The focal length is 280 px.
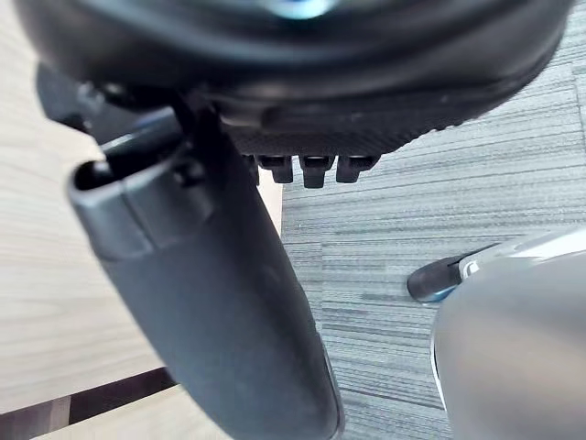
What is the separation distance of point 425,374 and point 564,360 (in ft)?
1.64

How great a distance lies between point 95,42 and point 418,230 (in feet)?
2.01

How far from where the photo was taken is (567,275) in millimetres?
135

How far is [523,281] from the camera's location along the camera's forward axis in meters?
0.15

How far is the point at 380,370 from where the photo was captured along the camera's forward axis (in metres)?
0.57

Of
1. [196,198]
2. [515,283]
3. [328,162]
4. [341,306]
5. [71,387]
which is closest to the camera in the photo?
[196,198]

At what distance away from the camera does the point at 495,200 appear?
0.53m

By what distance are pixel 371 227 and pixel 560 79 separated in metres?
0.45

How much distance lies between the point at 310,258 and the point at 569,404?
1.893ft

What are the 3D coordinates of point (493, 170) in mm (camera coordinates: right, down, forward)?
(378, -103, 538)

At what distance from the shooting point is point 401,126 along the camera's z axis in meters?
0.06

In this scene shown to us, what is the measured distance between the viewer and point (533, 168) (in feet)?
1.67

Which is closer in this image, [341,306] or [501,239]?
[501,239]

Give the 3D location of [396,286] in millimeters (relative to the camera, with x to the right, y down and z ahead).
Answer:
(205, 135, 583)

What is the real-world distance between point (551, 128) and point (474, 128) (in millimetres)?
125

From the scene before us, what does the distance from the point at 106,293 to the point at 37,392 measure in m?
0.14

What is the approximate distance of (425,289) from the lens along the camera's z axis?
537 mm

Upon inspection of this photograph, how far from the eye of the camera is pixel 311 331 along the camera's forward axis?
0.07 metres

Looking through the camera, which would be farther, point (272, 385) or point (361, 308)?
point (361, 308)

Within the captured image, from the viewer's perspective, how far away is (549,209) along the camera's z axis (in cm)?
49.0

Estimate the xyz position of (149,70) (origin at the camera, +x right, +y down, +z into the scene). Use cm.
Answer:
(-2.3, -2.4, 4.3)

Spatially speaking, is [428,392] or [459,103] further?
[428,392]

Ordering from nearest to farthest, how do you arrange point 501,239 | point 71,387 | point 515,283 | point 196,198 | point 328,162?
point 196,198, point 328,162, point 515,283, point 71,387, point 501,239
